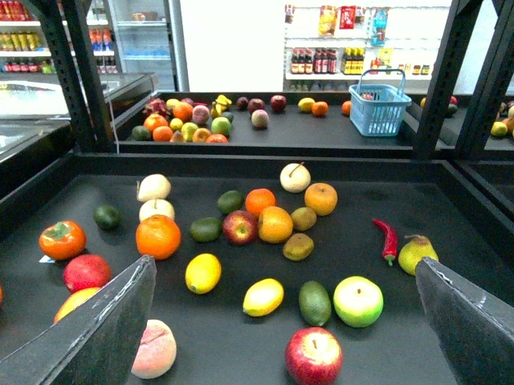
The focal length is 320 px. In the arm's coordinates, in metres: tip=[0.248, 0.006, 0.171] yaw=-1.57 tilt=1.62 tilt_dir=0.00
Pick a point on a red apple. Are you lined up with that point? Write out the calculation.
Red apple: at (312, 355)
Spot straight below the gripper: below the picture
Gap right in the picture: about 0.061 m
Gap up in the picture: about 0.220 m
Picture right, in the arm's axes = (cos(yaw), sin(yaw)) = (cos(-1.57), sin(-1.57)) = (0.001, -1.000)
Picture up, in the arm's axes = (-sin(yaw), cos(yaw)) = (1.000, 0.001)
Move = gap right * picture right + gap up * picture up = 0.061 * (0.001, -1.000) + 0.220 * (1.000, 0.001) = (0.220, -0.061) m
Goal = tip + move = (0.248, 0.006) + (0.220, -0.061) = (0.468, -0.055) m
Distance to move = sqrt(0.220^2 + (-0.061)^2) = 0.228 m
Lined up (within 0.02 m)? 0.228 >= 0.02, so no
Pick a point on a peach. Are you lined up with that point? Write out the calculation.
Peach: at (152, 349)
Spot straight below the gripper: below the picture
Gap right in the picture: about -0.167 m
Gap up in the picture: about 0.226 m
Picture right, in the arm's axes = (cos(yaw), sin(yaw)) = (cos(-1.57), sin(-1.57)) = (0.001, -1.000)
Picture up, in the arm's axes = (-sin(yaw), cos(yaw)) = (1.000, 0.001)
Move = gap right * picture right + gap up * picture up = -0.167 * (0.001, -1.000) + 0.226 * (1.000, 0.001) = (0.226, 0.167) m
Goal = tip + move = (0.248, 0.006) + (0.226, 0.167) = (0.474, 0.173) m
Distance to move = sqrt(0.226^2 + 0.167^2) = 0.281 m
Lined up (within 0.02 m)? 0.281 >= 0.02, so no
